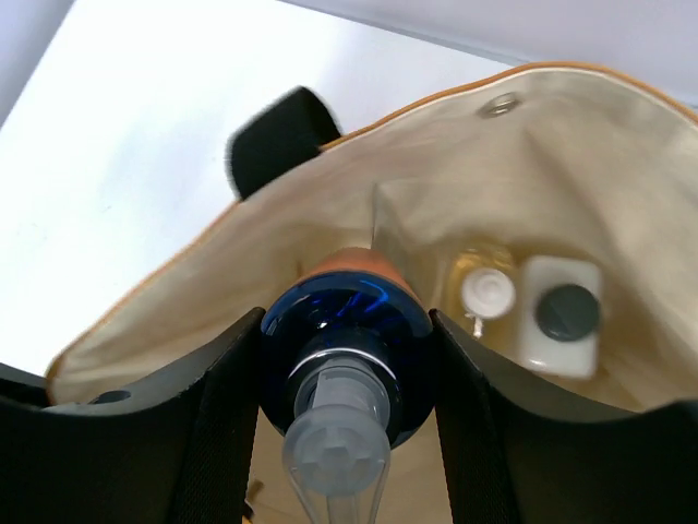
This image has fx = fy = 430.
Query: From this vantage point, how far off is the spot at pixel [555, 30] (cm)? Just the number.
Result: 39
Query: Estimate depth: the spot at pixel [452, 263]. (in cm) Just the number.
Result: 31
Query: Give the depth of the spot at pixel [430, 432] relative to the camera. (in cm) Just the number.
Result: 34
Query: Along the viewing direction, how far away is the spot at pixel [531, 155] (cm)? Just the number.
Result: 23
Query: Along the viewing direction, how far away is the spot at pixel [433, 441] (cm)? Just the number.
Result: 34
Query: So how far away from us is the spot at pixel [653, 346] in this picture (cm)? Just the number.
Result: 23
